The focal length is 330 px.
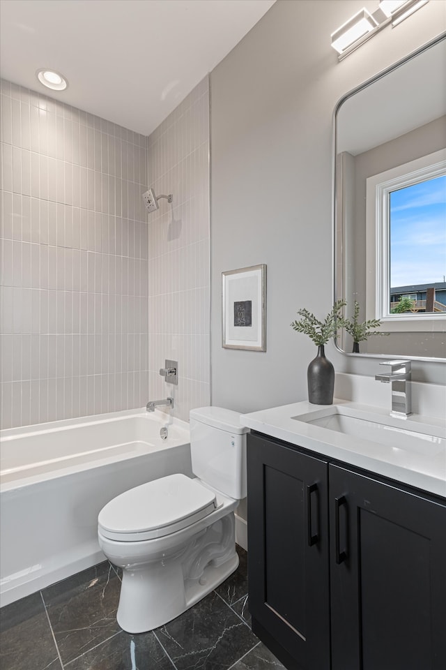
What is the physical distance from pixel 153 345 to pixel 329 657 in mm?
2144

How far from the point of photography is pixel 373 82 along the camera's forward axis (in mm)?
1218

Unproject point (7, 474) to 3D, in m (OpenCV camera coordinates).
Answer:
(-1.31, 0.84, 2.02)

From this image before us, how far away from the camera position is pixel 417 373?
113cm

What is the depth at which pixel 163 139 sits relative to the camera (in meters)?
2.56

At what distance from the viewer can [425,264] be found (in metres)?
1.09

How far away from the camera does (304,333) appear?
147 centimetres

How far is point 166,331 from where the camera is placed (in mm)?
2523

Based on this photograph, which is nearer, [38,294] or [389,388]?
[389,388]

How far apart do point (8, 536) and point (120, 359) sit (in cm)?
137

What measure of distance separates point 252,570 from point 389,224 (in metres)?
1.32

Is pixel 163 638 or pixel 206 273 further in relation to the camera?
pixel 206 273

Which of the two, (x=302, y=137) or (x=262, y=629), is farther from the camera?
(x=302, y=137)

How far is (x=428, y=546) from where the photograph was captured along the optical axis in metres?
0.69

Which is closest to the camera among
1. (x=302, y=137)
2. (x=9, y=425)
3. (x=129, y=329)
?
(x=302, y=137)

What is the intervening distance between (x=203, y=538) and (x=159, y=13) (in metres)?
2.56

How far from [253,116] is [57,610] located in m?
2.50

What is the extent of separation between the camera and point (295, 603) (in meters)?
1.02

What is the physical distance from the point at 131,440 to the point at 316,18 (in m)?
2.67

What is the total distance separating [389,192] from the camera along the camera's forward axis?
1189 millimetres

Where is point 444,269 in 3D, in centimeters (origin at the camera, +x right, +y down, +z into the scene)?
(69, -21, 105)

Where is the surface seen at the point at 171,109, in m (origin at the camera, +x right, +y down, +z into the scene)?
(-0.37, -1.63, 2.42)

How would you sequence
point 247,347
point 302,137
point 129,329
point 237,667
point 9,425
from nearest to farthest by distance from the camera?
point 237,667 < point 302,137 < point 247,347 < point 9,425 < point 129,329
